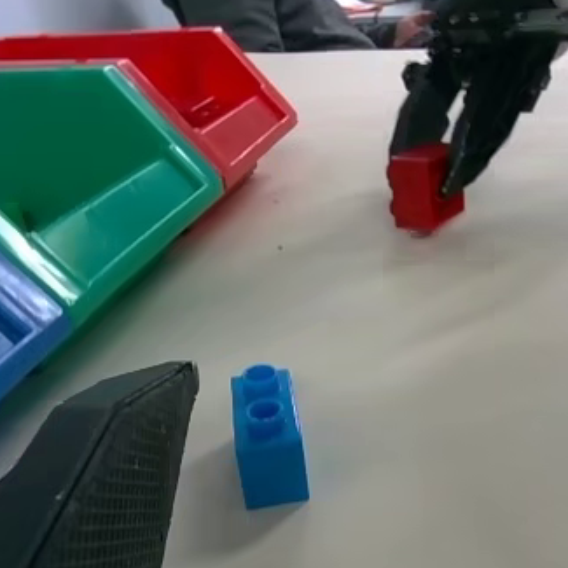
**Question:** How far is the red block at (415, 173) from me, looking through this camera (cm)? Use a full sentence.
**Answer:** The red block at (415, 173) is at a depth of 29.9 cm.

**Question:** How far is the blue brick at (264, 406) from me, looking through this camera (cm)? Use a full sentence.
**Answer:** The blue brick at (264, 406) is at a depth of 17.5 cm.

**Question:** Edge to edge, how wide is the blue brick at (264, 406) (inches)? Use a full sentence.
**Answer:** The real width of the blue brick at (264, 406) is roughly 0.6 in.

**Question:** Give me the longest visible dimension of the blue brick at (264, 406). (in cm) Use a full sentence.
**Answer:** In the real world, the longest dimension of the blue brick at (264, 406) is about 3.8 cm.

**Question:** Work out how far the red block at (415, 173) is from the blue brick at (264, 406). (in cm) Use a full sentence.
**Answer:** Measured in 3D, the distance from the red block at (415, 173) to the blue brick at (264, 406) is 16.0 cm.

